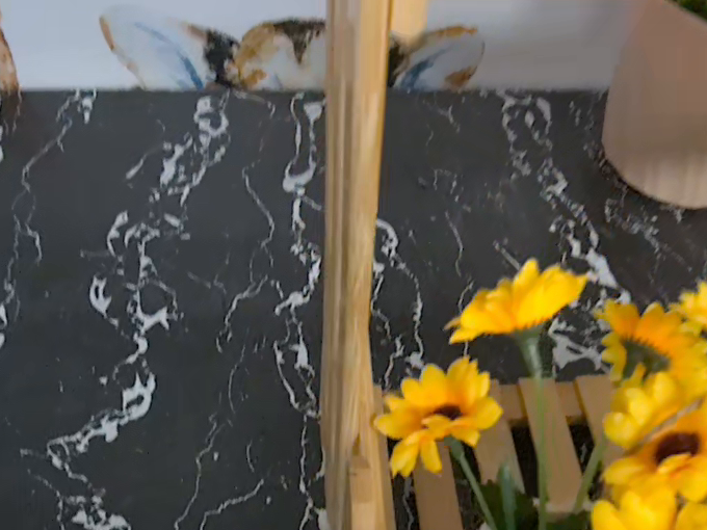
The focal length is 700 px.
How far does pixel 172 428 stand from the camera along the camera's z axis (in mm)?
357

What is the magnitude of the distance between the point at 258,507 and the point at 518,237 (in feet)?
0.773

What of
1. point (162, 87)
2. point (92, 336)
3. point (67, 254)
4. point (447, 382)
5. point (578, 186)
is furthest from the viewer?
point (162, 87)

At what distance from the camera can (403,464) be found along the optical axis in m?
0.182

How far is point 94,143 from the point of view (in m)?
0.499

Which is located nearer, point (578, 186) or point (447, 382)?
point (447, 382)

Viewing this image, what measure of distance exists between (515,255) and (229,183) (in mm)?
194

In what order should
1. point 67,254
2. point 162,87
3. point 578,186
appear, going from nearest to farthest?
1. point 67,254
2. point 578,186
3. point 162,87

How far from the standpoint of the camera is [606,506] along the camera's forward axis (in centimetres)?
15.8

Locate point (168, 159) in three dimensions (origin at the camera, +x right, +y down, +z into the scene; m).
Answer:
(-0.127, -0.065, 0.494)

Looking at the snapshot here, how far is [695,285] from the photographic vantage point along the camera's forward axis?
1.432 feet

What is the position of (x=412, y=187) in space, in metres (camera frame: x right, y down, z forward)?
(0.040, -0.047, 0.485)

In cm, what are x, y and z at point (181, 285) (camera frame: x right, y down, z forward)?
(-10.3, 1.3, 42.0)

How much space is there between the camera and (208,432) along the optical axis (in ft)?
1.165

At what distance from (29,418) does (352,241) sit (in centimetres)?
28.4

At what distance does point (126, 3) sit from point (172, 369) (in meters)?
0.276

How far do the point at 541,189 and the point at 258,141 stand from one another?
20.0cm

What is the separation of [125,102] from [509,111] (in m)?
0.287

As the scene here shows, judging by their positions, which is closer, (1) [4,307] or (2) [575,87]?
(1) [4,307]

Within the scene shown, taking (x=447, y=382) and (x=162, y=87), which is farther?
(x=162, y=87)

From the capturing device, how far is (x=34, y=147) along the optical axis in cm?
49.5

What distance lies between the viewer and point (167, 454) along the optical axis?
347 millimetres

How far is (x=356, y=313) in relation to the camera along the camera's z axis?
0.513 ft
